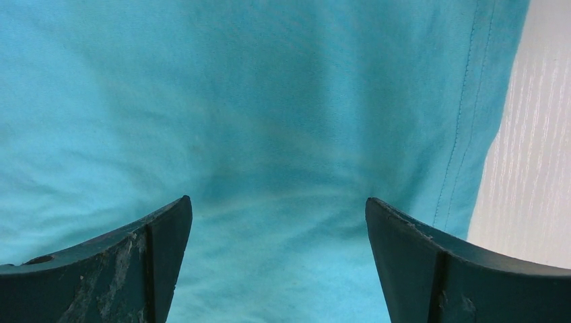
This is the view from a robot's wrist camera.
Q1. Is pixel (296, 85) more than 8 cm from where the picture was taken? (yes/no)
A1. Yes.

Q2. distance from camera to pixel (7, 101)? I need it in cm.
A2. Approx. 15.9 cm.

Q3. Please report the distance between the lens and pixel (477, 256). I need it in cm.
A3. Approx. 7.7 cm.

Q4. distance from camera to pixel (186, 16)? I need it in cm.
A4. Approx. 13.1 cm.

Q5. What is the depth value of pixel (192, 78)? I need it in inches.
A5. Approx. 5.6 in.

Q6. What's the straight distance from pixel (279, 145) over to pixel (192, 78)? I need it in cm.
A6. Approx. 5.4 cm.

